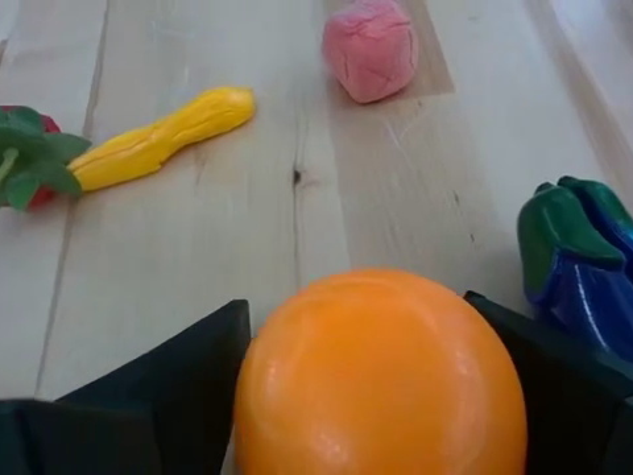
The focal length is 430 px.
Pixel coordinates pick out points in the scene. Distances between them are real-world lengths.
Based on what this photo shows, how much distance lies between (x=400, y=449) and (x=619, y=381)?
1.32 inches

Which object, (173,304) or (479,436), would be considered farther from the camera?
(173,304)

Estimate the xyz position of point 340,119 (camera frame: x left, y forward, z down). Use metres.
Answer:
(-0.007, 0.130, -0.036)

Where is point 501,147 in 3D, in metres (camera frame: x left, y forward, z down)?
(-0.051, 0.118, -0.025)

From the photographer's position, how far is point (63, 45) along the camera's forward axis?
0.162 metres

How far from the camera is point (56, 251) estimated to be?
124 millimetres

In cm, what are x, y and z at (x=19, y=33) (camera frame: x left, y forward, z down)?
(11.9, 16.9, -8.1)

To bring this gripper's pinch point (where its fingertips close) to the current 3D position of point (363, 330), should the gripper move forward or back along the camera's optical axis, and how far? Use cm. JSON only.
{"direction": "back", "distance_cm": 3.7}

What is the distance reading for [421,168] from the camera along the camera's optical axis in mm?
119

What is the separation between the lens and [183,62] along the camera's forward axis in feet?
0.489

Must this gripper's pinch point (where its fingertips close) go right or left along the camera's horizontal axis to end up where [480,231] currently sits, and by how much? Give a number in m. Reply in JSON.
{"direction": "right", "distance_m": 0.032}

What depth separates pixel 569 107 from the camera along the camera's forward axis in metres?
0.121

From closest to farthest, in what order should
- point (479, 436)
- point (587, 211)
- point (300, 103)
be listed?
point (479, 436), point (587, 211), point (300, 103)

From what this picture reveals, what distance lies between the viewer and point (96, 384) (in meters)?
0.063

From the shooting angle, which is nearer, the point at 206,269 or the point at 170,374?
the point at 170,374

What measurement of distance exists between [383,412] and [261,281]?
5.4 centimetres

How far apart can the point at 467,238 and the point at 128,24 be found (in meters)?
0.147

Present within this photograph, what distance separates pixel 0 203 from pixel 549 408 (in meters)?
0.147

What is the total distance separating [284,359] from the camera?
71 millimetres

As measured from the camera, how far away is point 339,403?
67mm

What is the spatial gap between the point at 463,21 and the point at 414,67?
2.7 centimetres

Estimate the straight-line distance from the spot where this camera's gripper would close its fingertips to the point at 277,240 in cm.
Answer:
2.8

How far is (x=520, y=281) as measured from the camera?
0.102m

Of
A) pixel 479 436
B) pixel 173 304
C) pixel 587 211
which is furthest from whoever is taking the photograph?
pixel 173 304

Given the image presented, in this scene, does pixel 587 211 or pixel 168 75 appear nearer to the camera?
pixel 587 211

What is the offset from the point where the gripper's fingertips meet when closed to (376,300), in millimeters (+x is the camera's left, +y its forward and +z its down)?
(-1, -35, -9)
